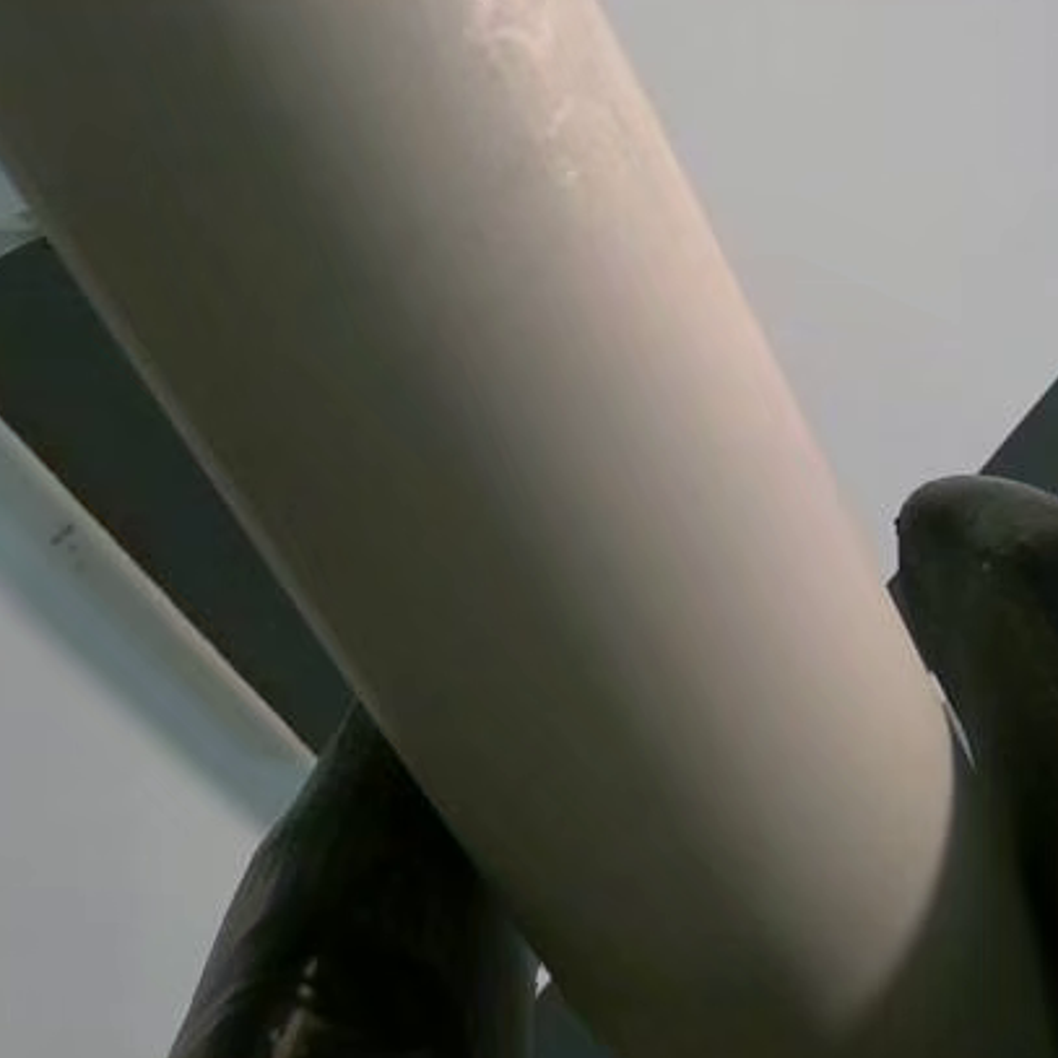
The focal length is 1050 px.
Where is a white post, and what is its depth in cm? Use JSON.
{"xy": [539, 541], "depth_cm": 5.6}
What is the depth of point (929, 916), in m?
0.061
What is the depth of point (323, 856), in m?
0.060
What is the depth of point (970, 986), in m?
0.062
